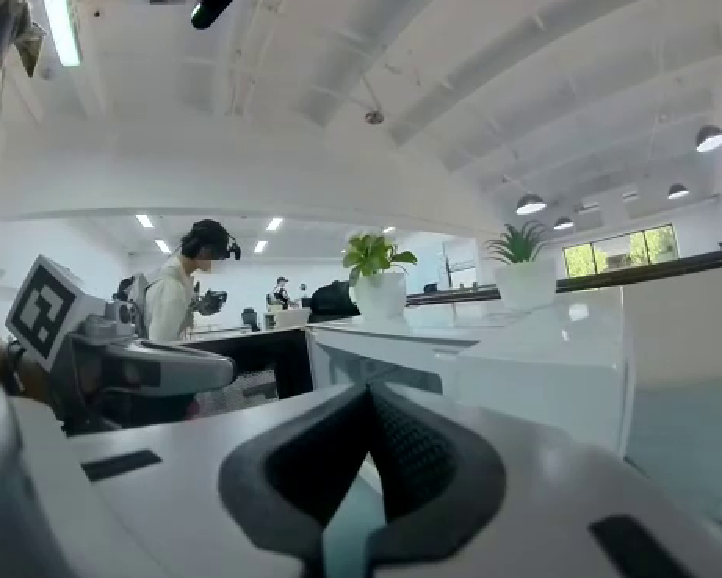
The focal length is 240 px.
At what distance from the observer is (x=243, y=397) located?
363mm

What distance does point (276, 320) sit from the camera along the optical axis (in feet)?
5.672

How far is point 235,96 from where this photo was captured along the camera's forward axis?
6.716 feet

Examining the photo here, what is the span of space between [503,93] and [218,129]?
3.799 meters

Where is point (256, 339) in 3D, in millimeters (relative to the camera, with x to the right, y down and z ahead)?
(-172, 83, 371)

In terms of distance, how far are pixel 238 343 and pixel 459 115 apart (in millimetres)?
4032

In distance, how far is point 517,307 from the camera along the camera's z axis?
216mm

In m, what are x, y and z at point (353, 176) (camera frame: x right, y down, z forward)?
(-0.128, -1.686, 3.305)

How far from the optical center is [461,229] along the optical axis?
15.248ft

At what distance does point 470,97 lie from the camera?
2.506 meters

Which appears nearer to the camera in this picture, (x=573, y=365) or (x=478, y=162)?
(x=573, y=365)

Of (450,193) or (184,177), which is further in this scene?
(450,193)

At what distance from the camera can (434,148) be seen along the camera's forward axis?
363.7 cm

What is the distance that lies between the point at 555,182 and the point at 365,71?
432.0cm

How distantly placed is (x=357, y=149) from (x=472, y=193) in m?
2.946

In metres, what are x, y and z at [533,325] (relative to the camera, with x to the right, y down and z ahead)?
(0.128, 0.029, 0.152)

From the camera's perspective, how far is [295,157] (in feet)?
9.264

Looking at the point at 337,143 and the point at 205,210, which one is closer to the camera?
the point at 205,210

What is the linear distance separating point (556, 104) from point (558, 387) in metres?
4.367

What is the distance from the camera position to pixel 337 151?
123.82 inches

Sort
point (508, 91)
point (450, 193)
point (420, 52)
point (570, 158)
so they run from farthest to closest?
point (450, 193), point (570, 158), point (508, 91), point (420, 52)

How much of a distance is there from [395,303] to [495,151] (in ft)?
14.624

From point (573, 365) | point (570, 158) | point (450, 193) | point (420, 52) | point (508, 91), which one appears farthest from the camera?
point (450, 193)
